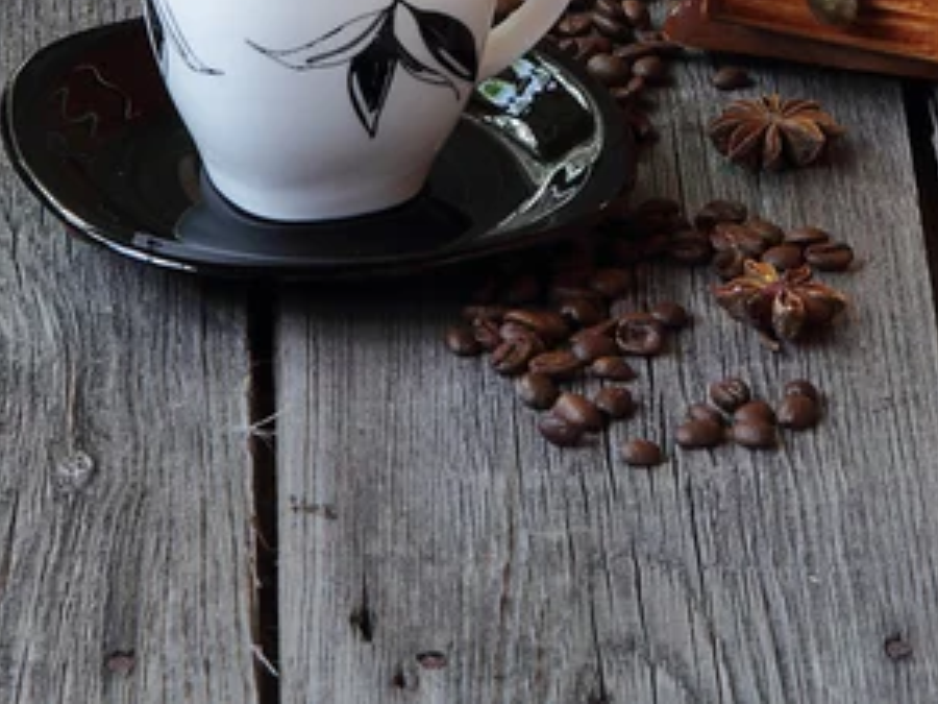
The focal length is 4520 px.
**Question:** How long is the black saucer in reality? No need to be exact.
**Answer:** 14 cm

